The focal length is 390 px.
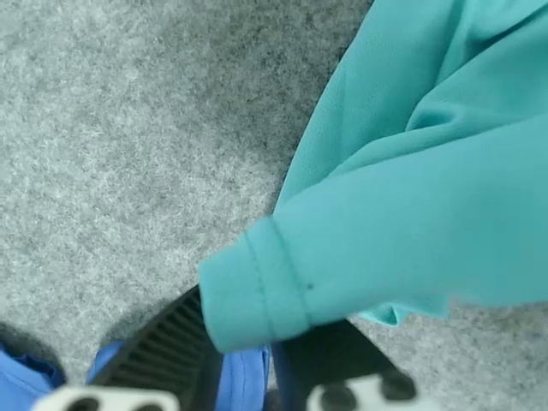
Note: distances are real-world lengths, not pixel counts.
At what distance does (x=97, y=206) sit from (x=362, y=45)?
0.137 m

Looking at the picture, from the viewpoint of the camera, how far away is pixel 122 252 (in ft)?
0.625

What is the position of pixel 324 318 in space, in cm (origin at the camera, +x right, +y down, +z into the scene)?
(1.3, 2.9, 10.0)

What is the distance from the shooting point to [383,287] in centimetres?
10.5

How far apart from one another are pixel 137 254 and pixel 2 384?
0.393 feet

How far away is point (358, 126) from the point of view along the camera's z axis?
14.7 cm

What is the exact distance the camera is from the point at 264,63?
15.8 cm

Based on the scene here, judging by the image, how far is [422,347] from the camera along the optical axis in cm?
18.6

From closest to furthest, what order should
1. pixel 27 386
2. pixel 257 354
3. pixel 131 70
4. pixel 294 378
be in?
pixel 294 378
pixel 131 70
pixel 257 354
pixel 27 386

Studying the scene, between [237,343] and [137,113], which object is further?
[137,113]

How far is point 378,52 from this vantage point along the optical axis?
13.9cm

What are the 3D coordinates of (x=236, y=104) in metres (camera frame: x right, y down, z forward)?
(-0.015, -0.043, 0.164)

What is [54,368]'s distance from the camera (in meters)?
0.214

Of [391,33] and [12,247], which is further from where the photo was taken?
[12,247]

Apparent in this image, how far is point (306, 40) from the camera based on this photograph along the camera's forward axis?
0.154m

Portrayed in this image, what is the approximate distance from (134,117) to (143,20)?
1.55 inches

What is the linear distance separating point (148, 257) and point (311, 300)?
0.114 m
